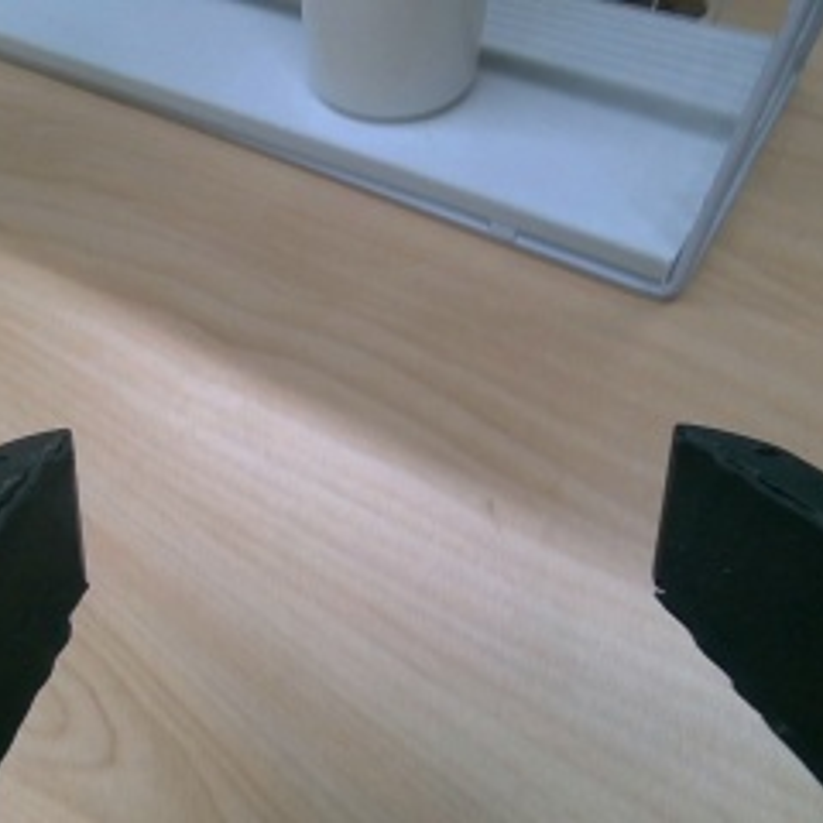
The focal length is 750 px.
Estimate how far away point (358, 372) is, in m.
0.23
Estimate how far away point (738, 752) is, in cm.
15.9
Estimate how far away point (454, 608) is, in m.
0.18
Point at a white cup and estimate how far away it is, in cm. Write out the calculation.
Position in the image: (392, 46)
Edges: (310, 60), (474, 60)
Span in the image = 474 - 310 = 164 px
Actual span ~ 6.0 cm
Distance from the camera = focal length * actual span / span in the image = 750 * 6.0 / 164 = 27.4 cm
